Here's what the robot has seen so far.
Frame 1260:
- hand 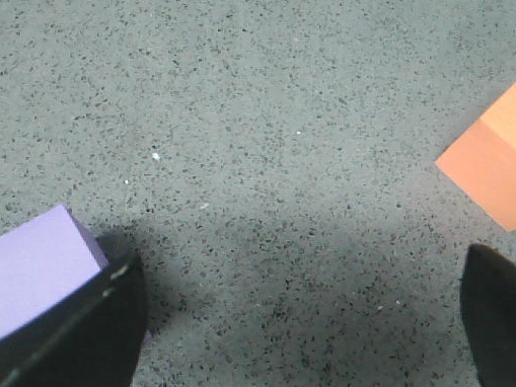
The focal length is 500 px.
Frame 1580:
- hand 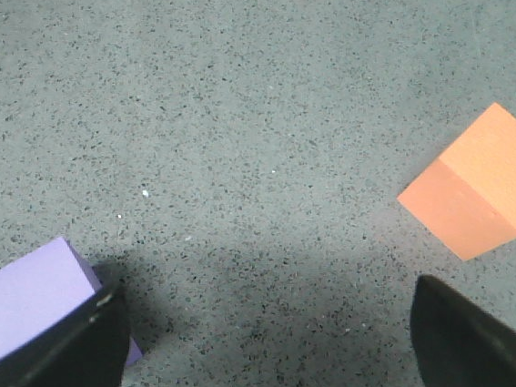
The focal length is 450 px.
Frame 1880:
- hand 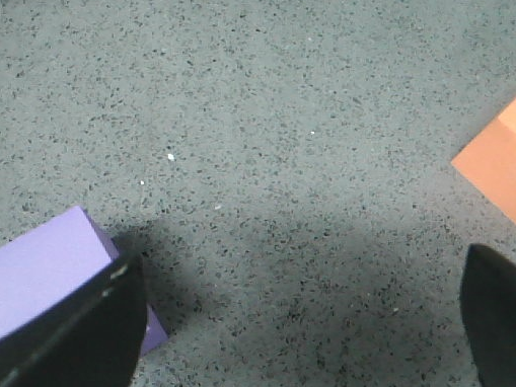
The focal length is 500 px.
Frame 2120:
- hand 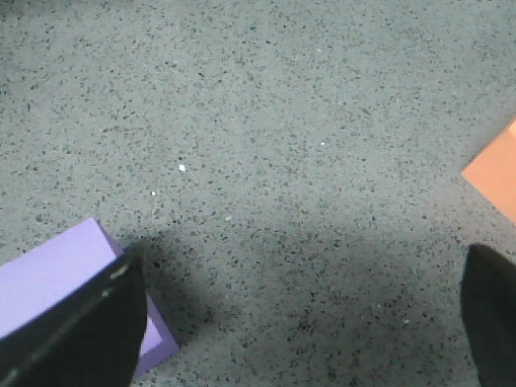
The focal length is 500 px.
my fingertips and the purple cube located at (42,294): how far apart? 0.131 m
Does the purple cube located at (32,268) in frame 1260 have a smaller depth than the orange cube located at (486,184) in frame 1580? Yes
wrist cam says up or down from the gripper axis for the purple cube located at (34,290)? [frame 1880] Down
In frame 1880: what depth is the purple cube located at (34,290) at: 0.191 m
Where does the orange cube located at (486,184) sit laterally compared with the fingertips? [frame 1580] 0.115 m right
